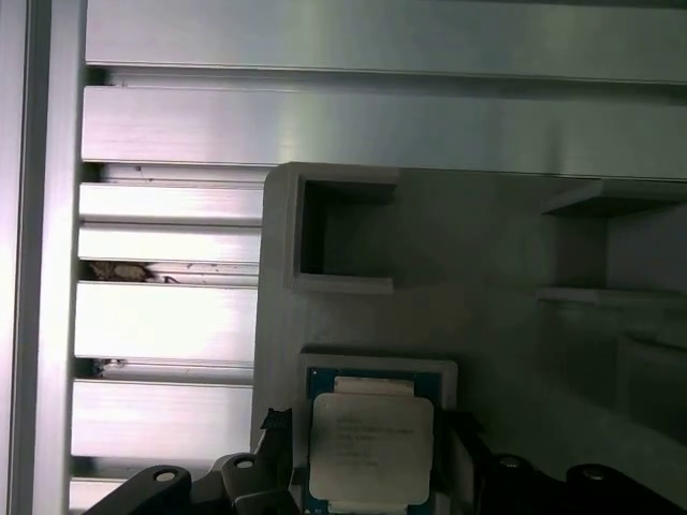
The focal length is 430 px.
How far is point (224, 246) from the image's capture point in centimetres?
17.1

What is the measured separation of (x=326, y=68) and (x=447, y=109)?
2.02 inches

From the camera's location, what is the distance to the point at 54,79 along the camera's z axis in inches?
6.71

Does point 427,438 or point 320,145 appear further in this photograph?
point 320,145

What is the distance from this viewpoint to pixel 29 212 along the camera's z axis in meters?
0.170

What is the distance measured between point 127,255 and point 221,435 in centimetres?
8.2

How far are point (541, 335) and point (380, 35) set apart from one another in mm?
135

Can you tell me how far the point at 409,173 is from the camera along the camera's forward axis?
0.166 m

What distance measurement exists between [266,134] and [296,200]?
0.057 m

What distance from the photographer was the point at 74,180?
0.559ft

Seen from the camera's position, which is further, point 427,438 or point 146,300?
point 146,300

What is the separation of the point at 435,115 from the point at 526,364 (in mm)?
104

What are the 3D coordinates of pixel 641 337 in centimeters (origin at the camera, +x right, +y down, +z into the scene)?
(11.7, 2.9, 16.4)

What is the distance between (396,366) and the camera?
152mm

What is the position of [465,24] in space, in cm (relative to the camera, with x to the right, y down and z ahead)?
(4.9, -9.7, 17.1)

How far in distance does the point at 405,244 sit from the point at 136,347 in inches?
4.52

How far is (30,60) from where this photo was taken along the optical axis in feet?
0.560

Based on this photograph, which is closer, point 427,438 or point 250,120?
point 427,438

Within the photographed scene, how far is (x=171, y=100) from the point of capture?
17.0 cm

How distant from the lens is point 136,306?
170 mm

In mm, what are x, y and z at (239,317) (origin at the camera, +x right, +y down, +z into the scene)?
(-41, 22, 169)
